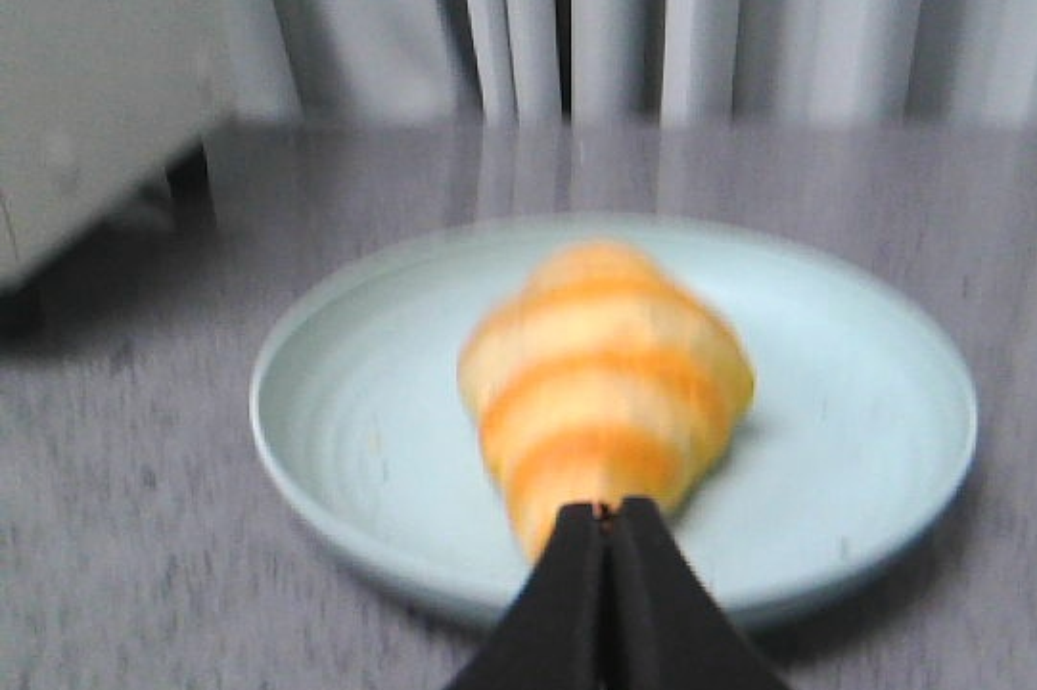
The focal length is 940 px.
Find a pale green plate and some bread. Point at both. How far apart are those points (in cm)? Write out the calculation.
Pale green plate: pixel (853, 441), depth ≈ 27.7 cm
Bread: pixel (606, 388), depth ≈ 23.4 cm
Offset across the image ≈ 7.5 cm
Depth offset = 27.7 − 23.4 = 4.3 cm
Total distance = √(offset across the image² + depth offset²) = √(7.5² + 4.3²) = 8.6 cm
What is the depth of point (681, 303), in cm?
25.5
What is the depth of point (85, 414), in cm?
28.5
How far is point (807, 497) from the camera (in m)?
0.256
